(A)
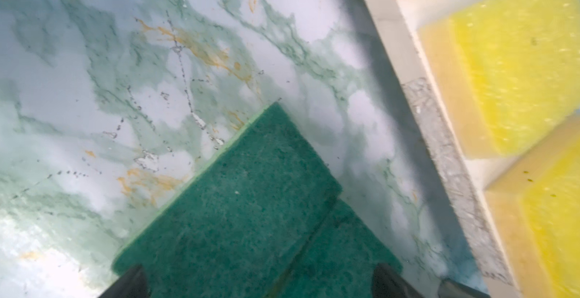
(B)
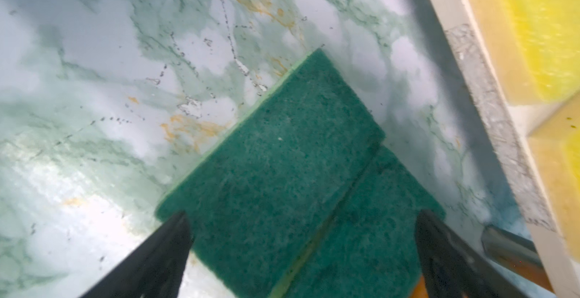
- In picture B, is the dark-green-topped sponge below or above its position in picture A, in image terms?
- Above
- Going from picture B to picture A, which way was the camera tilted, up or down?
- Up
